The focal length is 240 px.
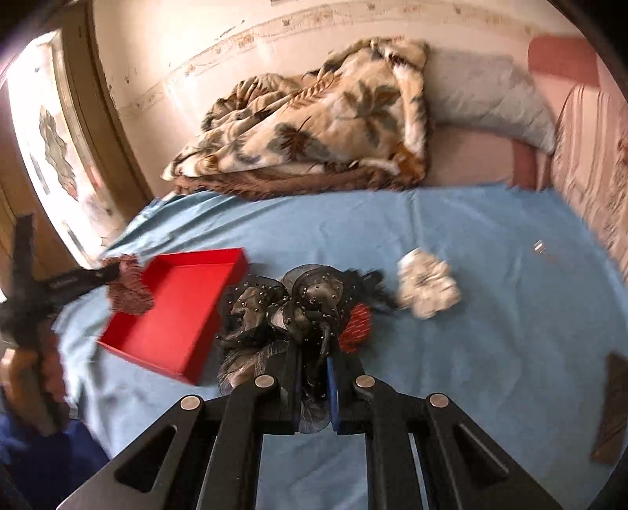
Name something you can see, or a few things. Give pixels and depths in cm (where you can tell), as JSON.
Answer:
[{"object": "blue sheet", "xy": [490, 333], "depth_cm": 22.4}, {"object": "grey pillow", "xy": [487, 98]}, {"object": "black beaded mesh scrunchie", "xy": [290, 301]}, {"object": "small silver earring", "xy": [539, 247]}, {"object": "red box", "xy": [173, 310], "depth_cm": 37.2}]

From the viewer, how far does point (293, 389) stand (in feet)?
0.25

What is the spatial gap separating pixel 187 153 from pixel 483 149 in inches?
36.09

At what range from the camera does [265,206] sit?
583 millimetres

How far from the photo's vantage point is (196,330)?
0.33m

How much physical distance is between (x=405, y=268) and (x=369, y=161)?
33.0 centimetres

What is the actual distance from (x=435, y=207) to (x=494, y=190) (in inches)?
7.85

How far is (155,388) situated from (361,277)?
33.1 cm

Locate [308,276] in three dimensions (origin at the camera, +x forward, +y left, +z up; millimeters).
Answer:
(140, 1, -3)

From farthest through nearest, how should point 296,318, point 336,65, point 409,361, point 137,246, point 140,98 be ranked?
1. point 140,98
2. point 137,246
3. point 336,65
4. point 409,361
5. point 296,318

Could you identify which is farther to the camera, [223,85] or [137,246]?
[223,85]

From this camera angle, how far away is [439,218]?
1.320 ft

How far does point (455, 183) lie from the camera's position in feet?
1.61

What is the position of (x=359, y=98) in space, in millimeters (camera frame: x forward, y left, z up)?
(412, -107, 370)

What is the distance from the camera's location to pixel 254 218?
55.3cm

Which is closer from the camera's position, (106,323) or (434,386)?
(434,386)

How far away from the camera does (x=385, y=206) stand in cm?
47.1

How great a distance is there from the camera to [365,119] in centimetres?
43.6
